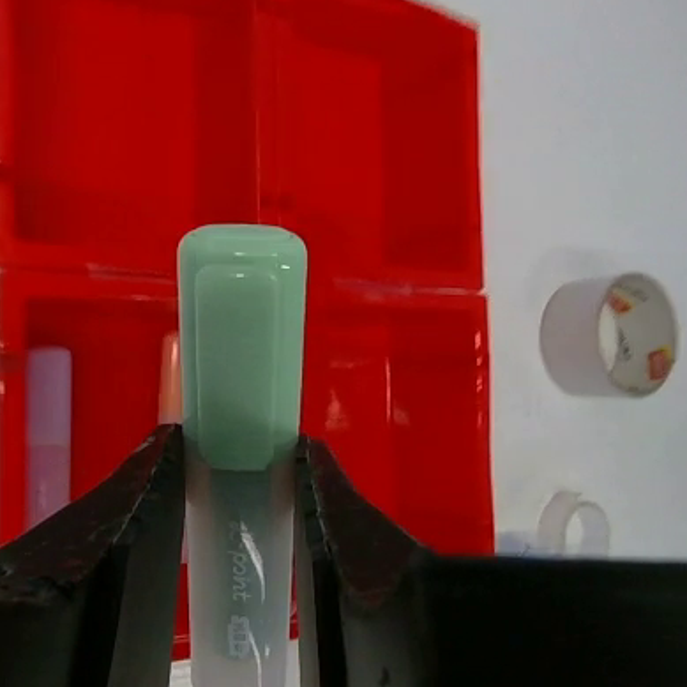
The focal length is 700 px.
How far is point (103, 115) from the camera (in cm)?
35.2
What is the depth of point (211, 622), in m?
0.160
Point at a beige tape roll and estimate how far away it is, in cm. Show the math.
Location: (583, 322)
Opposite edges: (541, 334), (677, 334)
Span in pixels = 677 - 541 = 136 px
True span ≈ 9.5 cm
Distance = focal length * true span / span in pixels = 700 * 9.5 / 136 = 48.9 cm
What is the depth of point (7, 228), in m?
0.260
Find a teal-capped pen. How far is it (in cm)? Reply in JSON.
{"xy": [242, 272], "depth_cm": 12.7}
